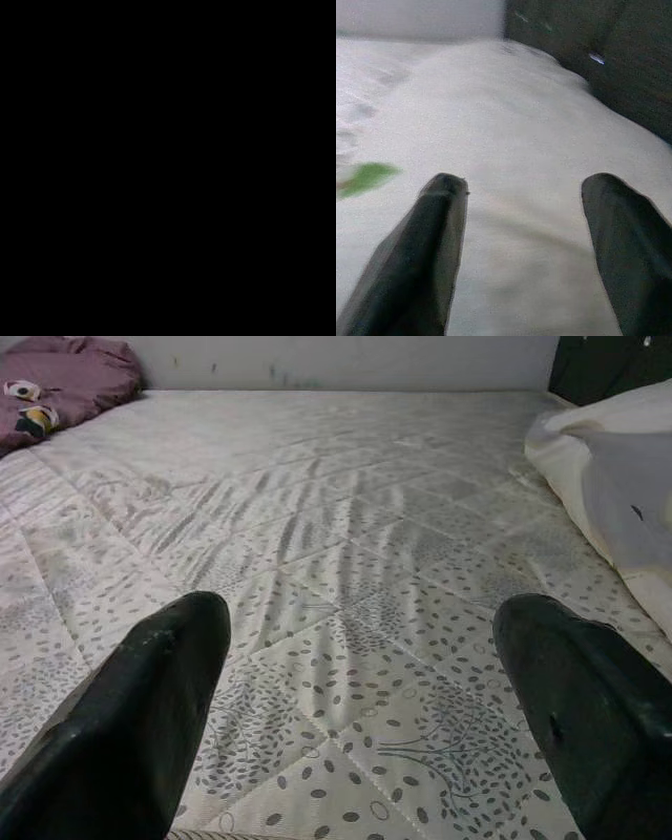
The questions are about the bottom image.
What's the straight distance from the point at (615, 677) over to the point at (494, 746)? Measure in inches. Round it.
9 inches

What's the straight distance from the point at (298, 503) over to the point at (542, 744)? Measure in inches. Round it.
21 inches

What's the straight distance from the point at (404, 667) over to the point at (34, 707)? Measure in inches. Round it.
11 inches

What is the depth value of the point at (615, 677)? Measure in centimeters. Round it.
6 centimeters

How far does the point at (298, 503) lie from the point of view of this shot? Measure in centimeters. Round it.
60 centimeters

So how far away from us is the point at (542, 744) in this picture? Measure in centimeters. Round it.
8 centimeters

